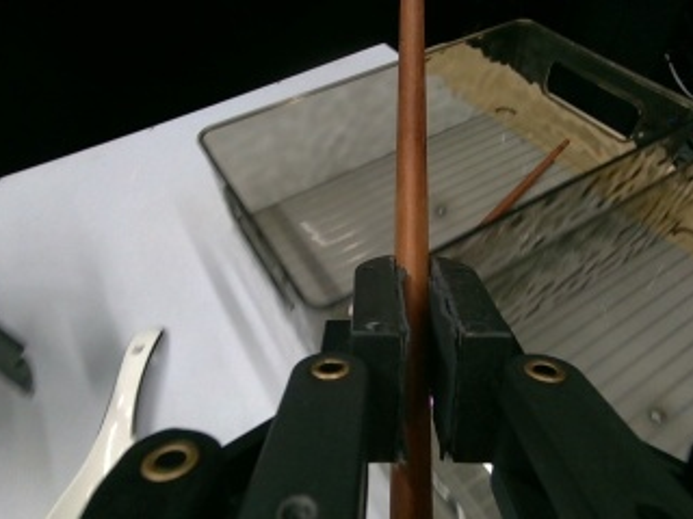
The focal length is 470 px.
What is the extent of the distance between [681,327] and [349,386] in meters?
0.270

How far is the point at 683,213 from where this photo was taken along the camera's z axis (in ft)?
0.951

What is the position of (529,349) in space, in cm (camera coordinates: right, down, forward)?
(10.1, 5.0, 25.7)

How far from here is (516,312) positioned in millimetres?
250

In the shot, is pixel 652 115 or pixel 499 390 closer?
pixel 499 390

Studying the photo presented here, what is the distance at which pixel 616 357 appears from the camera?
24.9 centimetres

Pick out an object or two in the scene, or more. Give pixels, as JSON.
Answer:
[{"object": "stick", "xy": [410, 171]}]

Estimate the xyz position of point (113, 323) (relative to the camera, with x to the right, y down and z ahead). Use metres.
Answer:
(-0.143, 0.039, 0.293)

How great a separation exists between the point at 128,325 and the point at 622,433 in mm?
290

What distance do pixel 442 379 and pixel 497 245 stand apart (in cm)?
16.7

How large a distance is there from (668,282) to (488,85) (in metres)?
0.204

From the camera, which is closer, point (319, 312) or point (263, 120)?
point (319, 312)

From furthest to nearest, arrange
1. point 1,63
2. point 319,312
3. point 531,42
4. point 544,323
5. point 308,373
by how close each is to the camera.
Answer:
point 1,63 > point 531,42 > point 544,323 > point 319,312 > point 308,373

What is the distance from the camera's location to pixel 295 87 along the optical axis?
44.8 centimetres

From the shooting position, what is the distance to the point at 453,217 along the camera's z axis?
324 mm

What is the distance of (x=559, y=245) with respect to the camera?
216 millimetres

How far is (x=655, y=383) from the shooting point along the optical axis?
0.238 meters

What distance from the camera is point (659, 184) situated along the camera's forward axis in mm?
231
